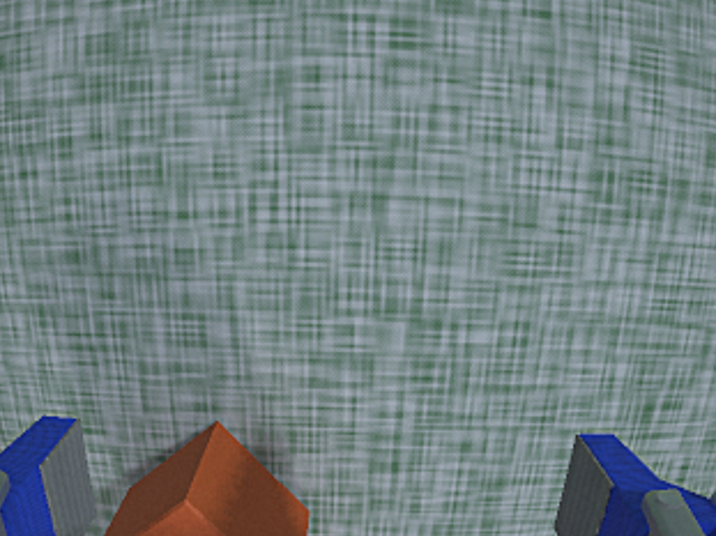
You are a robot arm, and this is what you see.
If you measured straight from the spot at (74, 295) to the spot at (150, 442) with a ruler, what would you get? Report lengths in cm. 5.9 cm
In this picture, how far from the camera is the spot at (650, 5)? Report lengths in cm. 16.7 cm
Estimate depth: the spot at (74, 295). Report lengths in cm. 18.8 cm
How far into the scene is the spot at (67, 113), counting from the camera? Report lengths in cm. 17.3 cm
Say the depth of the spot at (493, 60). Report lengths in cm. 17.2 cm
please estimate depth for the spot at (150, 442)
Report lengths in cm. 20.1 cm
Length of the straight line joining the spot at (67, 113) and the spot at (493, 60)? Report lengths in cm. 13.2 cm
What is the direct line distance between the spot at (332, 311) and the spot at (376, 187)? Report lengths in cm. 4.1 cm
